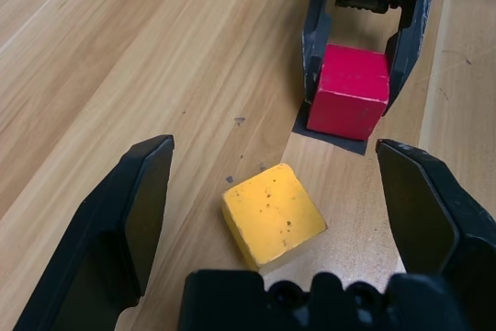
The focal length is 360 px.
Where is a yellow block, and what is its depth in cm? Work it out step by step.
Pixel: (273, 214)
Edge pixels: (250, 178), (289, 249)
Size in the image = sqrt((289 - 250)^2 + (249 - 178)^2) = 81 px
Physical size ≈ 3.9 cm
Distance = focal length * physical size / size in the image = 360 * 3.9 / 81 = 17.3 cm
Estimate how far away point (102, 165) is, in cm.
22.9
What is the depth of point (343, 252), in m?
0.20
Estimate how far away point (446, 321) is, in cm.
5.5
